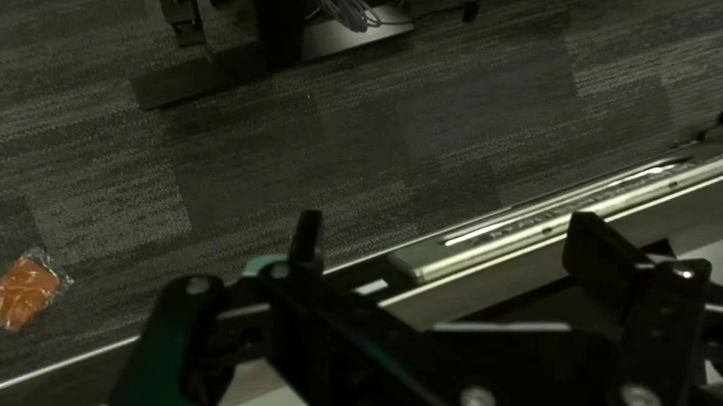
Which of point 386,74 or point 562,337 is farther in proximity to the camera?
point 386,74

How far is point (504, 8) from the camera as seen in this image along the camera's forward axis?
121.7 cm

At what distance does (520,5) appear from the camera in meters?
1.223

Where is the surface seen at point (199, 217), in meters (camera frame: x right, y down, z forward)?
(-0.405, 0.037, 1.122)

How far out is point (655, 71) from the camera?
1286 mm

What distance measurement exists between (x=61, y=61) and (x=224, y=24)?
391 mm

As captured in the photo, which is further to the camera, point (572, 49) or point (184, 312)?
point (572, 49)

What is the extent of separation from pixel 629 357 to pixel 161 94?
3.881 ft

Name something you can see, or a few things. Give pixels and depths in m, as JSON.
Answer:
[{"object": "orange packet", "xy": [21, 293], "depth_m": 1.070}, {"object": "carpet", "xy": [364, 138], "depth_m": 1.173}]

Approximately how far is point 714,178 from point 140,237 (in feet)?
3.749

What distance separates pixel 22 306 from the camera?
1.071 m

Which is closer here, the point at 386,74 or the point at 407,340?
the point at 407,340

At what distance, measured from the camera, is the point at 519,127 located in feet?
4.037

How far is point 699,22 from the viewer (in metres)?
1.303

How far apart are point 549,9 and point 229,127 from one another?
0.925 m

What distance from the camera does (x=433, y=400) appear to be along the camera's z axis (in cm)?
6.9

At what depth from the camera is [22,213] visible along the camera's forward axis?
1.067m

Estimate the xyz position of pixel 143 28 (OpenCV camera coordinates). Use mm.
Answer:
(-532, -427, 1100)
